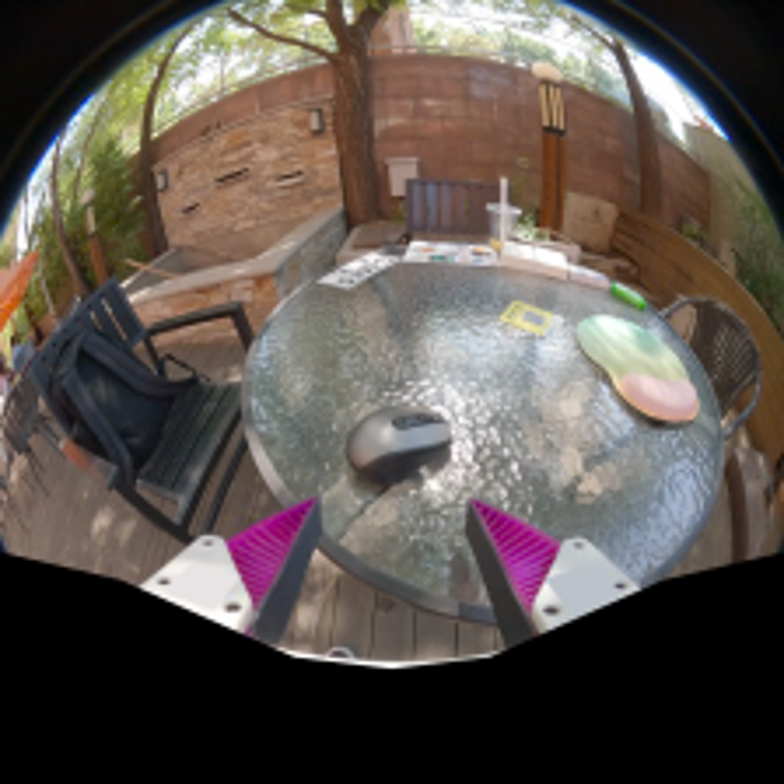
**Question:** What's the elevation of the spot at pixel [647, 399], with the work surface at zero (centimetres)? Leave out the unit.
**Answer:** 1.5

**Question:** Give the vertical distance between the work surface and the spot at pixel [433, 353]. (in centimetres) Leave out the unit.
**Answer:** 0.0

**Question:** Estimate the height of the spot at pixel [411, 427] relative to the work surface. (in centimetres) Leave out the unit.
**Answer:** 3.1

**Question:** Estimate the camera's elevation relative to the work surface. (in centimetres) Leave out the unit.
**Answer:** 22.4

